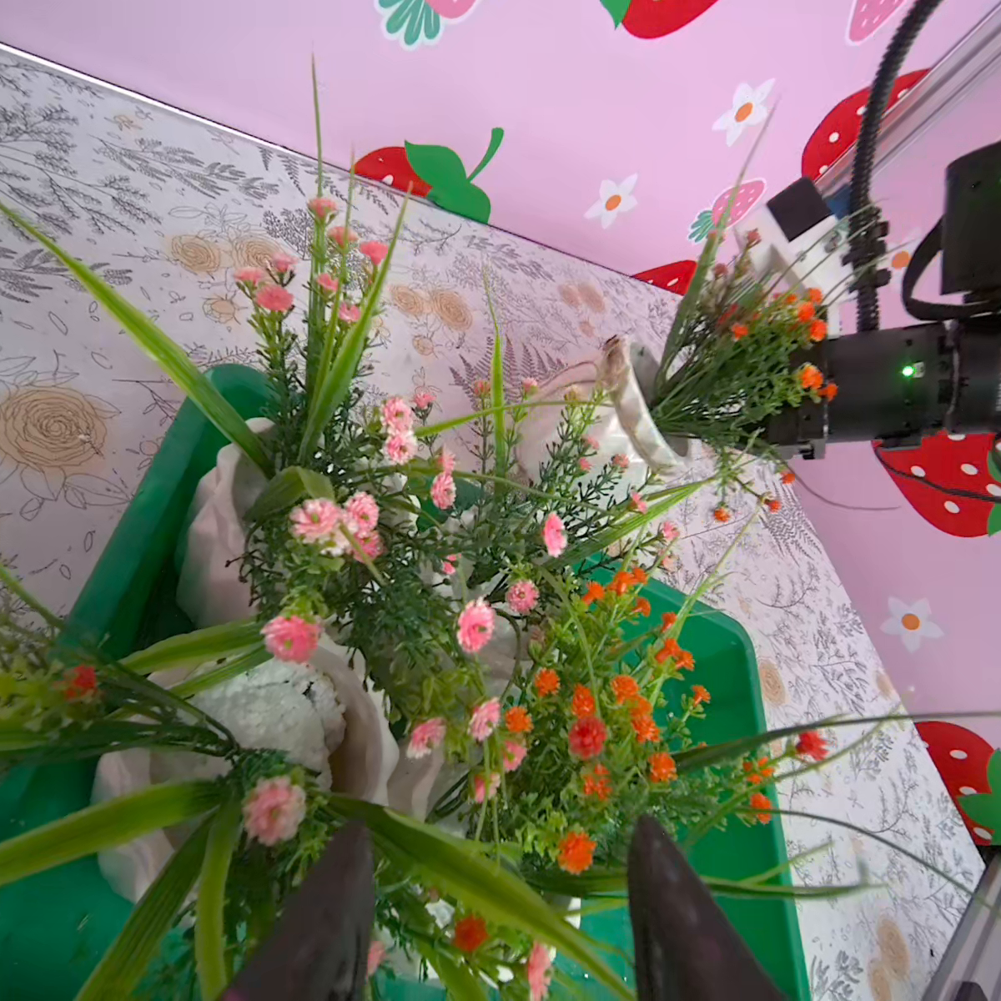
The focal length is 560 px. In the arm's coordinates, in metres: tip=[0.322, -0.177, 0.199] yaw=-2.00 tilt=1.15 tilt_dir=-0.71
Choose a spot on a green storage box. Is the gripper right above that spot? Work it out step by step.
Green storage box: at (19, 943)
Where the gripper would land: (400, 860)
Error right in the picture ≈ -0.073 m
Error up in the picture ≈ -0.017 m
Picture right, in the arm's axes = (cos(yaw), sin(yaw)) = (cos(-2.00), sin(-2.00)) = (-0.416, -0.909)
Picture up, in the arm's axes = (-sin(yaw), cos(yaw)) = (0.909, -0.416)
Move = error right × picture right + error up × picture up = -0.073 × (-0.416, -0.909) + (-0.017) × (0.909, -0.416) = (0.015, 0.073) m
Target = tip + move = (0.322, -0.177) + (0.015, 0.073) = (0.337, -0.104) m
Distance to move = √(0.015² + 0.073²) = 0.075 m
Lined up (within 0.02 m)? 0.075 ≥ 0.02, so no
